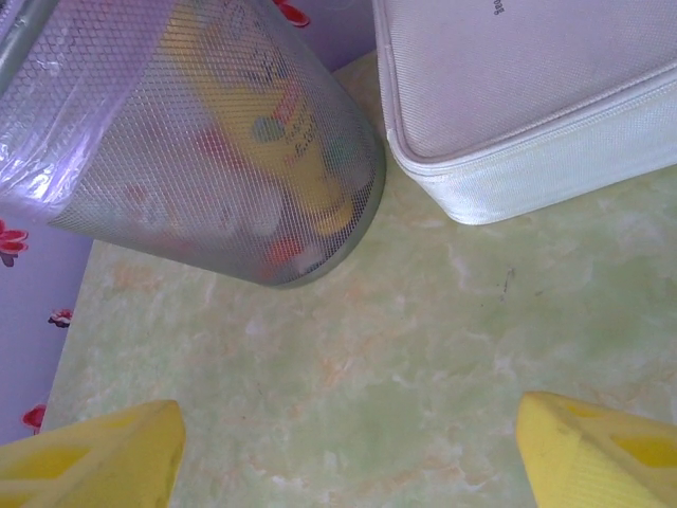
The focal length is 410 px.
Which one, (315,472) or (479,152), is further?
(315,472)

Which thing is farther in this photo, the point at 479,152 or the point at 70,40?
the point at 479,152

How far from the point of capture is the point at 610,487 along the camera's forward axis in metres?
0.062

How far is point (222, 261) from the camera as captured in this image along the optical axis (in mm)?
341

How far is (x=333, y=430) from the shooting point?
33.8 centimetres

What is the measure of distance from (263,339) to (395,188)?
199mm

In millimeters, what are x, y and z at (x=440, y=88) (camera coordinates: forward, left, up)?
(271, -65, 110)

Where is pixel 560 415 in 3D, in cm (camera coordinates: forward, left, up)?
(7.6, -4.1, -3.0)

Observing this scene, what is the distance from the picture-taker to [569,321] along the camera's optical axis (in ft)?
0.860

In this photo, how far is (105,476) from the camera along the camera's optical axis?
6.7cm

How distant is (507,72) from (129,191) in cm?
23.6

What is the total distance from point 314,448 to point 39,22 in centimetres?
32.7

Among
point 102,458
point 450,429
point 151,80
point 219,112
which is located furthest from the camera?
point 450,429

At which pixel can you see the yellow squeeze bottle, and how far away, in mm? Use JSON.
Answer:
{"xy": [286, 137], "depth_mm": 278}

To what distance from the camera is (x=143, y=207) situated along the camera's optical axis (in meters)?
0.260

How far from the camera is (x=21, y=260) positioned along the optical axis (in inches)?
29.22

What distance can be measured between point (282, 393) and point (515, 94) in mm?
307

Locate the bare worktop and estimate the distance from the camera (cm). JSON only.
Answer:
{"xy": [350, 338], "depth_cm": 35.8}

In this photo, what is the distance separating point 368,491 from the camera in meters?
0.303
